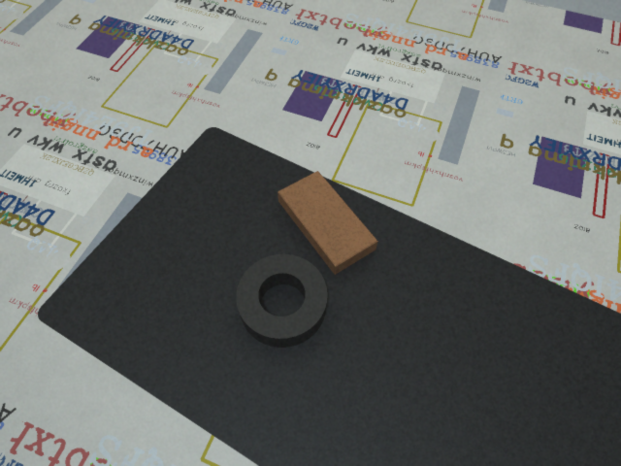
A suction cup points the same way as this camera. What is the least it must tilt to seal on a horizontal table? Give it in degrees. 31
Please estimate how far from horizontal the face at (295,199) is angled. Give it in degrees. 0
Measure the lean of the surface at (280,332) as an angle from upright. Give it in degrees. 90
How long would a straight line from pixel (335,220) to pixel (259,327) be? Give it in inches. 4.0
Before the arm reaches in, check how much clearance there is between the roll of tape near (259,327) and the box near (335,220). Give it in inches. 0.5
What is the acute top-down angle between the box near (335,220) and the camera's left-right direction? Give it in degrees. 56
